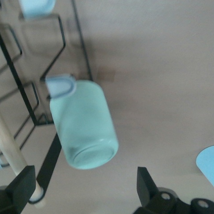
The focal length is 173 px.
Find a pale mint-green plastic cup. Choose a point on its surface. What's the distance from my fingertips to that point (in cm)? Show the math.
Where the fingertips would meet: pixel (87, 170), depth ≈ 16.4 cm
Pale mint-green plastic cup: pixel (84, 124), depth ≈ 20.3 cm
Forward = object depth - fingertip depth = 20.3 - 16.4 = 3.9 cm
Right of the fingertips ≈ -0.6 cm
Down from the fingertips ≈ -4.0 cm
Straight-line distance = sqrt(forward^2 + right^2 + down^2) = sqrt(3.9^2 + (-0.6)^2 + (-4.0)^2) = 5.6 cm
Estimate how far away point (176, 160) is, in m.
0.38
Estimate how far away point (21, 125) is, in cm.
34.7
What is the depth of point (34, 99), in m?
0.32
